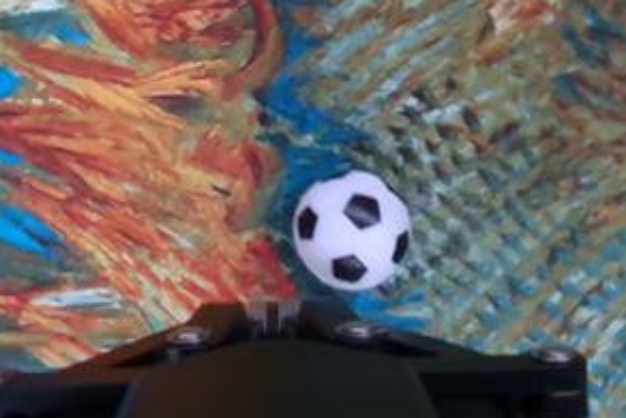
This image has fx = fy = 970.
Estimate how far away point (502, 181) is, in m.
0.31
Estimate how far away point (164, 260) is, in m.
0.32
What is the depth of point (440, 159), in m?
0.31
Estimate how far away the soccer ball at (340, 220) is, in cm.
28.2
